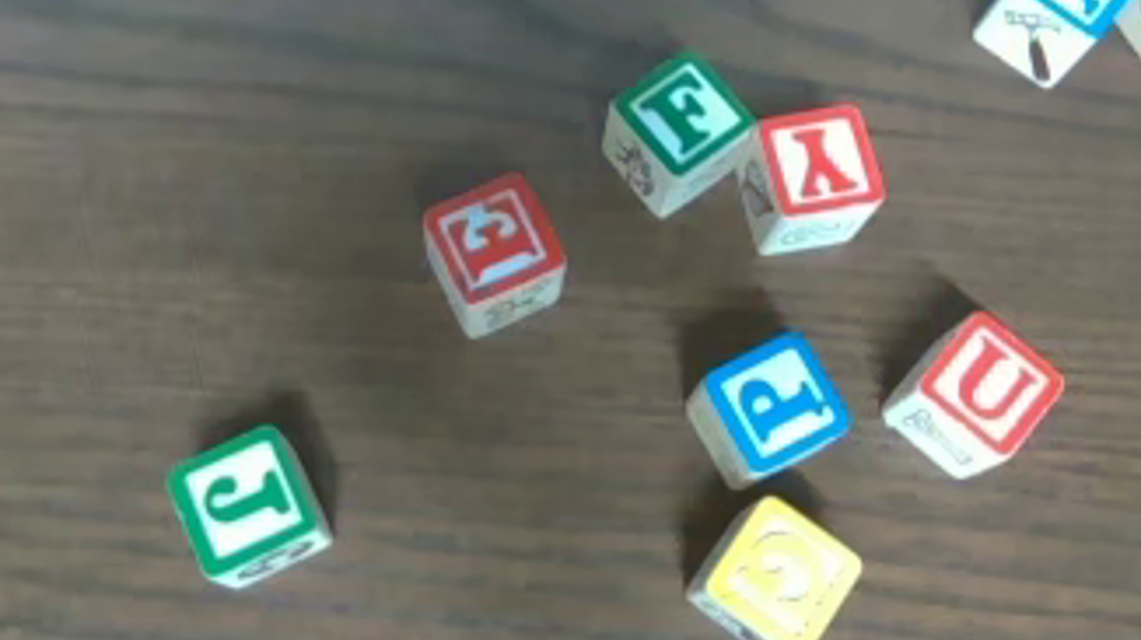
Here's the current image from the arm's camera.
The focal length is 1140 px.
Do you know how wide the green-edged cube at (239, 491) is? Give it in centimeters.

3.2

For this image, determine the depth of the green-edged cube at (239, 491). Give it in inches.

11.2

